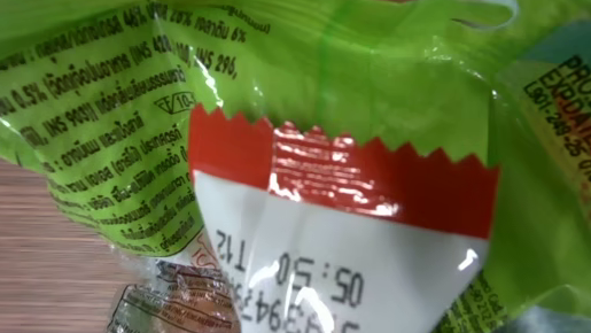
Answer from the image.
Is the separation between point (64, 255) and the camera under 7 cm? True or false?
false
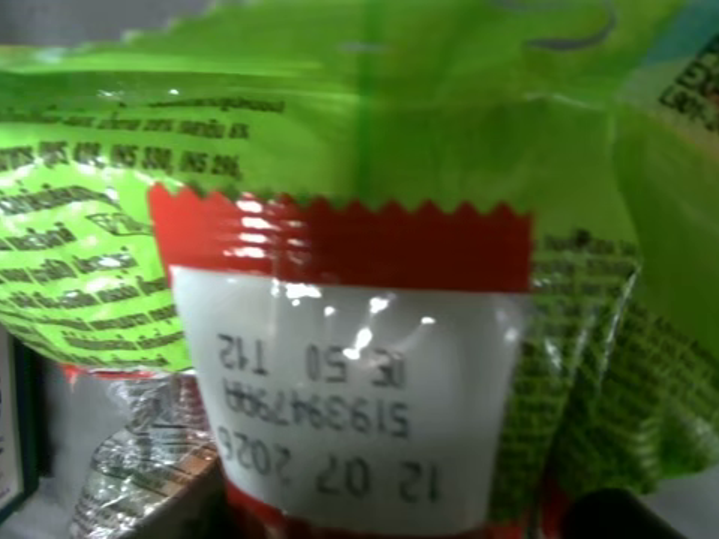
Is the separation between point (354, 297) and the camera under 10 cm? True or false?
true
